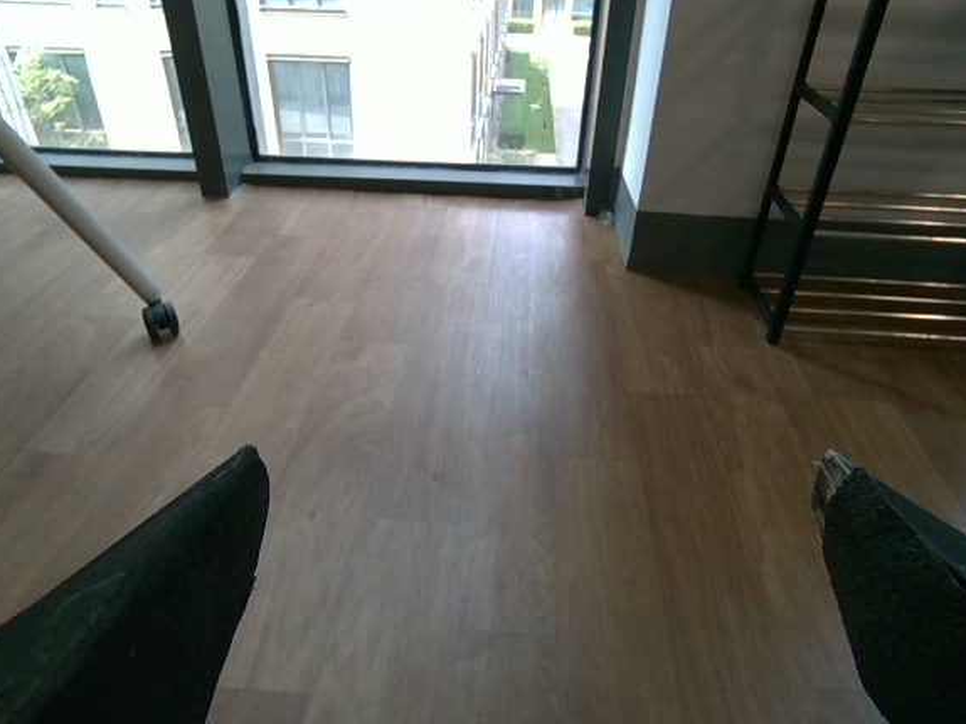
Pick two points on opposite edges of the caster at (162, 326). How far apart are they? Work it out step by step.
Real span ≈ 6.0 cm
Opposite edges: (154, 301), (167, 340)
Span in the image = sqrt((167 - 154)^2 + (340 - 301)^2) = 41 px
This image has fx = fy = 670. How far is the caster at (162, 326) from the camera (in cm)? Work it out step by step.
Distance from the camera = focal length * real span / span in the image = 670 * 6.0 / 41 = 98.0 cm
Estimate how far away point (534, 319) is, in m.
1.06
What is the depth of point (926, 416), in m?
0.86
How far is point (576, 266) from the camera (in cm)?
122.0
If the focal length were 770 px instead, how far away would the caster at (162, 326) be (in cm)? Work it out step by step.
Distance from the camera = focal length * real span / span in the image = 770 * 6.0 / 41 = 112.7 cm
